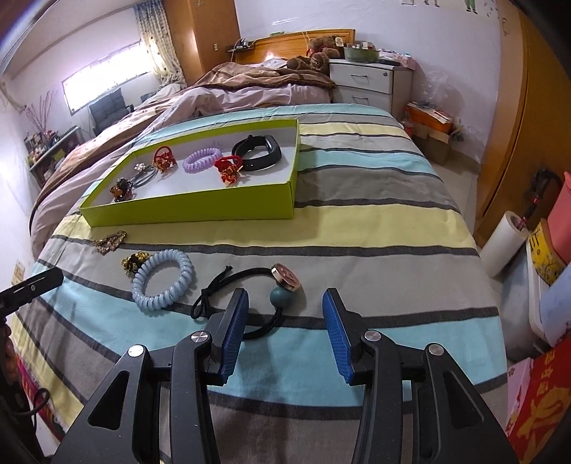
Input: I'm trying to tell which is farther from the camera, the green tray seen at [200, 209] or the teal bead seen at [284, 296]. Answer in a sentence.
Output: In this photo, of the green tray seen at [200, 209] and the teal bead seen at [284, 296], the more distant one is the green tray.
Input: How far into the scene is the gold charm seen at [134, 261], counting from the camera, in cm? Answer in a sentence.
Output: The depth of the gold charm seen at [134, 261] is 15.2 centimeters.
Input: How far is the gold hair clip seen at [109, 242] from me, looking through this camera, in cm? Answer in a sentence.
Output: The gold hair clip seen at [109, 242] is at a depth of 18.7 centimeters.
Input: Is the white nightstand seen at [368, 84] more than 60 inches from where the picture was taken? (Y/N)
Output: N
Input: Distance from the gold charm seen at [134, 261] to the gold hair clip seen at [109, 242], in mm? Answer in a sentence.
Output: The distance from the gold hair clip seen at [109, 242] to the gold charm seen at [134, 261] is 78 millimeters.
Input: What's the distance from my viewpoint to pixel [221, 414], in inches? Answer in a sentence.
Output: Pixel [221, 414] sits 3.3 inches from the camera.
